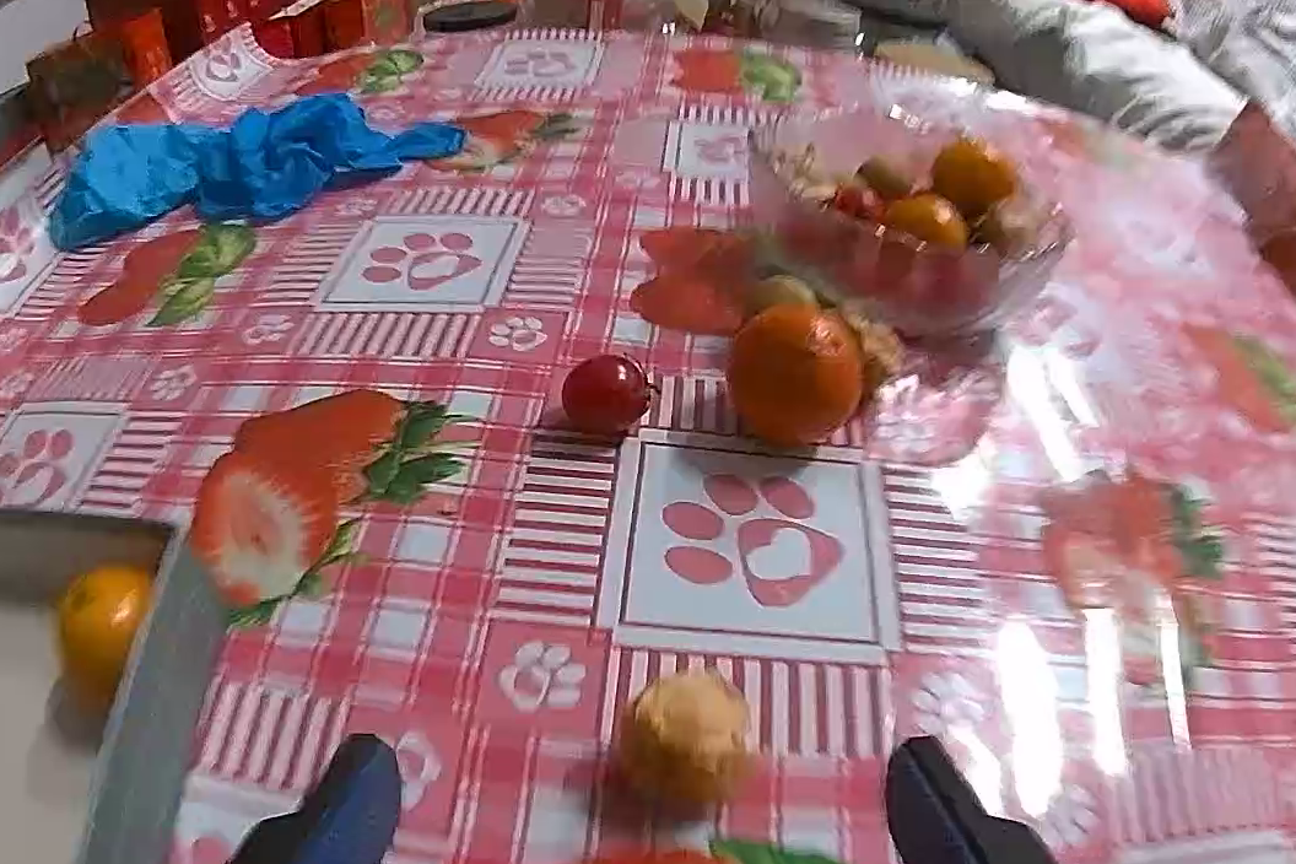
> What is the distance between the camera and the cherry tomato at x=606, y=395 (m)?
Roughly 0.209 meters.
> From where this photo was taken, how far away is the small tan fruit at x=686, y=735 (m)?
Roughly 0.144 meters.
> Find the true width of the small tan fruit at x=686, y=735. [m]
Roughly 0.029 meters.
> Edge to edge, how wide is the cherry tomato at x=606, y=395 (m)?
Roughly 0.026 meters.
